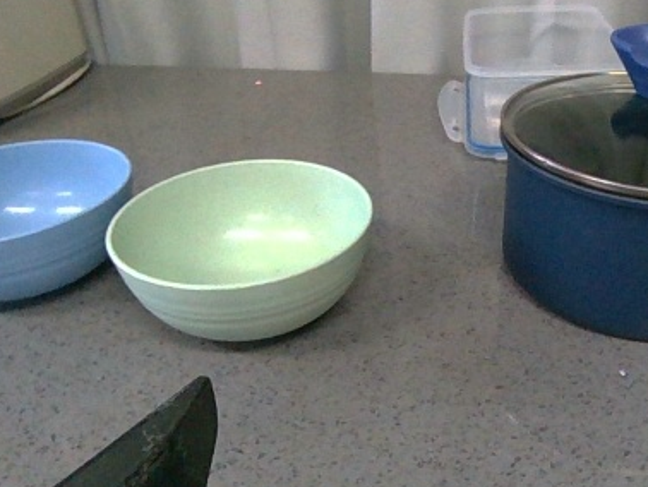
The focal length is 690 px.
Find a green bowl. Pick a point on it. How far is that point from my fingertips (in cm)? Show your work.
Where the fingertips would meet: at (481, 396), depth ≈ 10.0 cm
Green bowl: at (242, 251), depth ≈ 40.6 cm
Ahead = object depth - fingertip depth = 40.6 - 10.0 = 30.6 cm
Right of the fingertips ≈ -11.8 cm
Down from the fingertips ≈ -1.8 cm
Total distance = √(ahead² + right² + down²) = √(30.6² + (-11.8)² + (-1.8)²) = 32.8 cm
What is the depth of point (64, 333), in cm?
35.7
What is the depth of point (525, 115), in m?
0.379
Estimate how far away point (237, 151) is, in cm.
56.6
